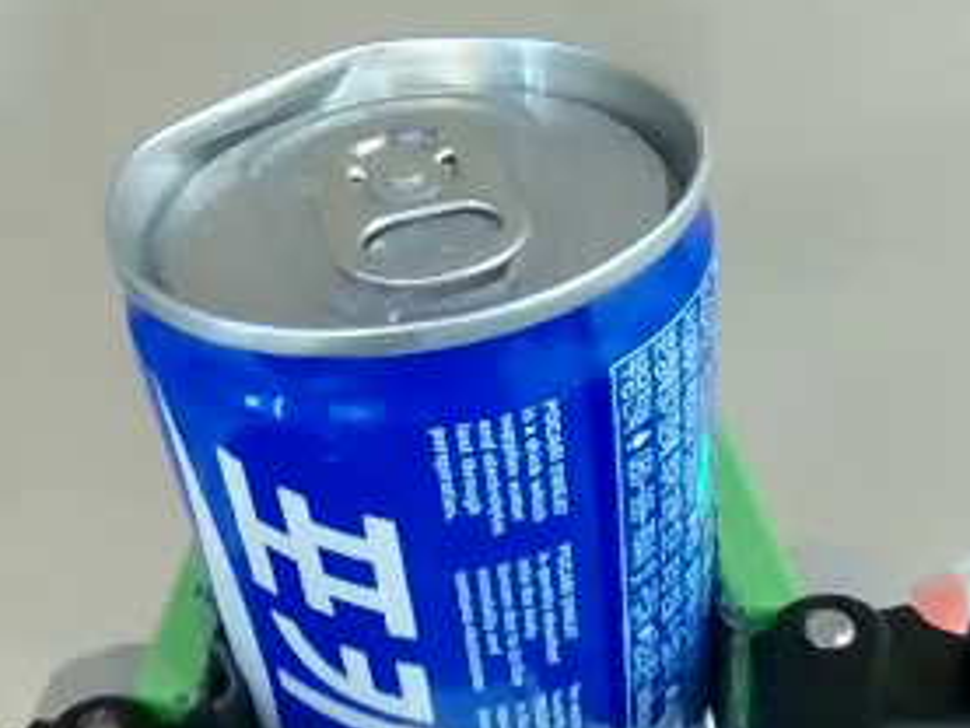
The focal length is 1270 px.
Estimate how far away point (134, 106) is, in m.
0.251
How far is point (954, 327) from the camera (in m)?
0.317
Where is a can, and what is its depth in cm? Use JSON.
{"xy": [421, 271], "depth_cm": 9.4}
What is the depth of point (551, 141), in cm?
10.9
